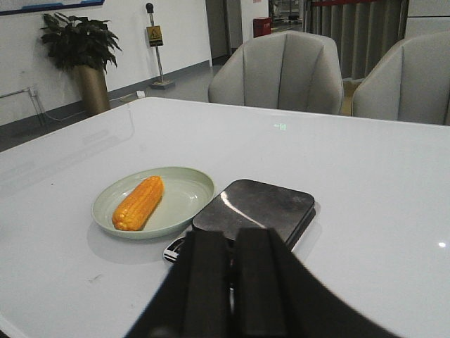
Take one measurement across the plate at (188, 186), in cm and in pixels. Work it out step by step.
Real size ~ 19.2 cm
Opposite edges: (92, 216), (214, 189)
Size in the image = sqrt((214 - 92)**2 + (216 - 189)**2) = 125 px
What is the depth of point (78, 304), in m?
0.410
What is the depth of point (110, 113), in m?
1.107
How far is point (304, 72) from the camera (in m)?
1.184
